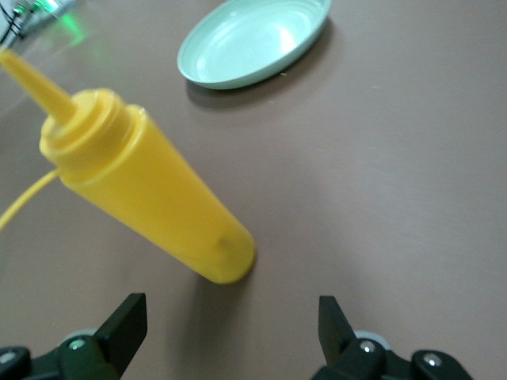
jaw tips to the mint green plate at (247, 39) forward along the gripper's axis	25.8 centimeters
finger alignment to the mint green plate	0.3 centimeters to the right, 22.7 centimeters up
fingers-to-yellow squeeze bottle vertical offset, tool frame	8.0 centimeters up
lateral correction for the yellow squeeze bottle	Left
